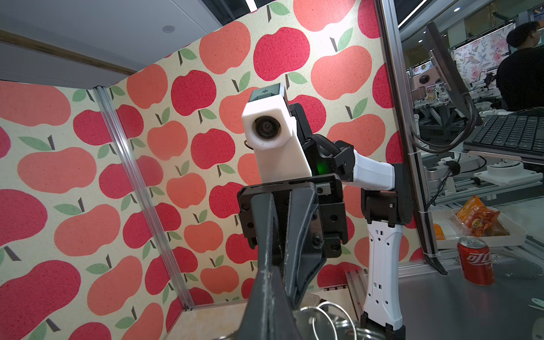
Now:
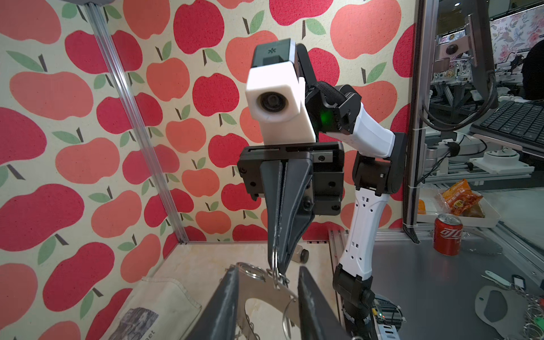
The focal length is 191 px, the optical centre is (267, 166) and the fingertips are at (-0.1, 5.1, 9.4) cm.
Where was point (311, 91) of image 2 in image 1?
[307, 141]
